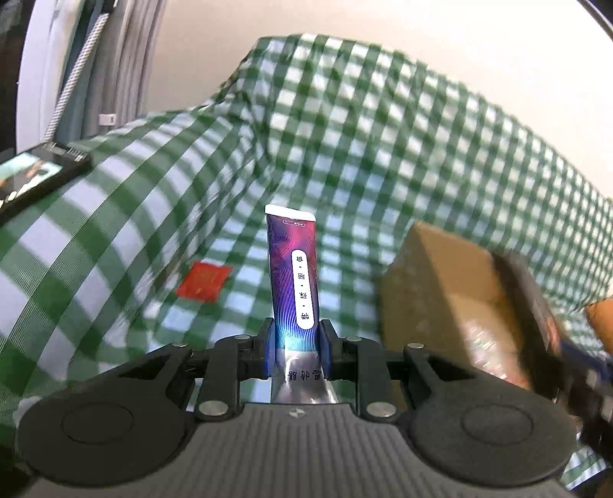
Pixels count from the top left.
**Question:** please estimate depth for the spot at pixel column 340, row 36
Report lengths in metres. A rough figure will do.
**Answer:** Approximately 0.60 m.

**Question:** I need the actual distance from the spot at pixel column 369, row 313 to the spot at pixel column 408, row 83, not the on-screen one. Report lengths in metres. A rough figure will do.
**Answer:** Approximately 0.51 m.

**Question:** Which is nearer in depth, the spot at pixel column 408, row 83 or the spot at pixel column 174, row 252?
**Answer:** The spot at pixel column 174, row 252.

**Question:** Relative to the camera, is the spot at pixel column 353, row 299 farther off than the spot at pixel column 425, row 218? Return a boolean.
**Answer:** False

